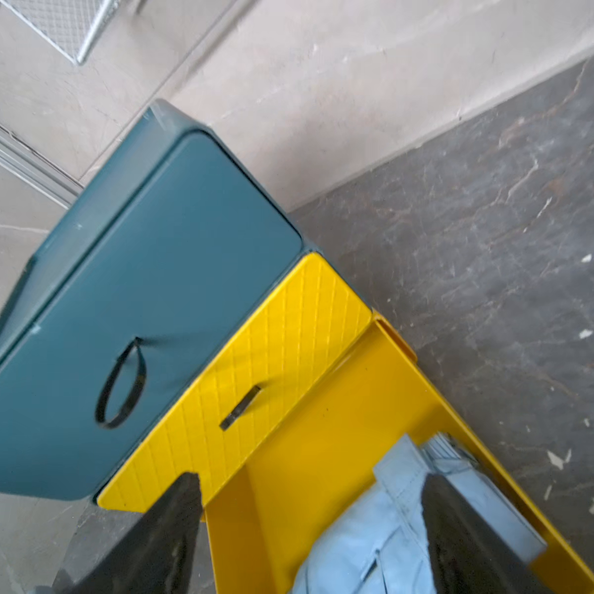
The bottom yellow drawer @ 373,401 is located 18.7 cm from the end effector's fingertips.
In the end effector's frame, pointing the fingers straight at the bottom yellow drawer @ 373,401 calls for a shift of 4.6 cm to the right and 10.6 cm down.
